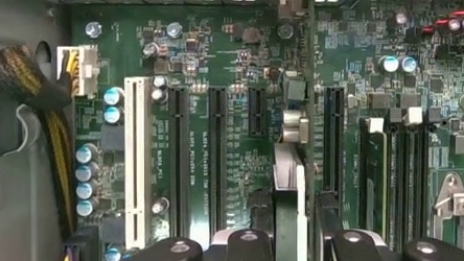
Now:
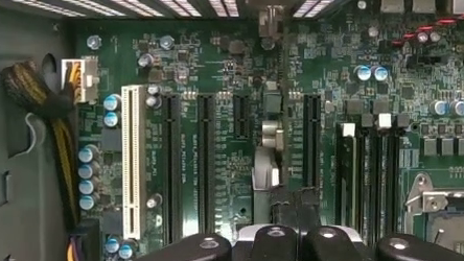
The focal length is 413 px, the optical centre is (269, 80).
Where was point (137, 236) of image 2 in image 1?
[141, 245]
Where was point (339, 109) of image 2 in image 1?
[362, 103]
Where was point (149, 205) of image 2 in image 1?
[155, 210]
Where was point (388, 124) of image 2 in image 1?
[418, 119]
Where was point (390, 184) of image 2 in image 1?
[418, 185]
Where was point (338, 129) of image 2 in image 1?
[362, 125]
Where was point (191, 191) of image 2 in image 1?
[201, 195]
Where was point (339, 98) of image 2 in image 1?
[362, 92]
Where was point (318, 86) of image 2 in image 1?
[339, 78]
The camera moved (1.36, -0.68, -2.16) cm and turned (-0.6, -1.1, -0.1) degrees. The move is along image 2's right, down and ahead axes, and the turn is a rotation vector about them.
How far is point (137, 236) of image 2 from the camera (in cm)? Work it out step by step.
Match in image 1: (141, 245)
Lens distortion: small
With the camera's turn undone = (141, 245) rotated by (0.6, 1.1, 0.1) degrees = (150, 239)
Parallax in x = 150 − 137 = 13 px
Pixels from centre = 150 − 269 = -119 px
Depth = (focal length × move right − pixels from centre × move ahead) ÷ parallax = (413 × 1.36 − (-119) × (-2.16)) ÷ 13 = (561.68 − 257.04) ÷ 13 = 304.64 ÷ 13 = 23.4 cm
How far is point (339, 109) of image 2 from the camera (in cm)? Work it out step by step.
Match in image 1: (362, 103)
Lens distortion: small
With the camera's turn undone = (362, 103) rotated by (0.6, 1.1, 0.1) degrees = (370, 99)
Parallax in x = 370 − 339 = 31 px
Pixels from centre = 370 − 269 = 101 px
Depth = (focal length × move right − pixels from centre × move ahead) ÷ parallax = (413 × 1.36 − 101 × (-2.16)) ÷ 31 = (561.68 − (-218.16)) ÷ 31 = 779.84 ÷ 31 = 25.2 cm
